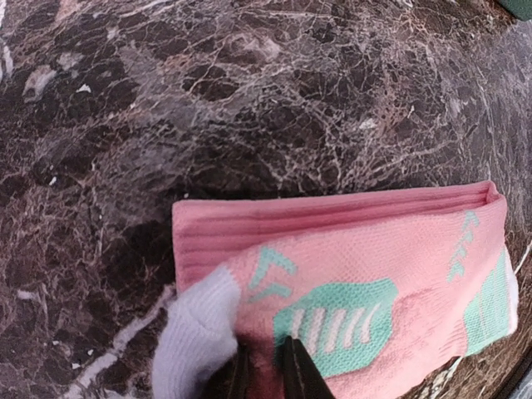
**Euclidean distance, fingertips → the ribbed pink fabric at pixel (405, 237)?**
~69 mm

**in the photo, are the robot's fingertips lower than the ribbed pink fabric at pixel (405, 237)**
yes

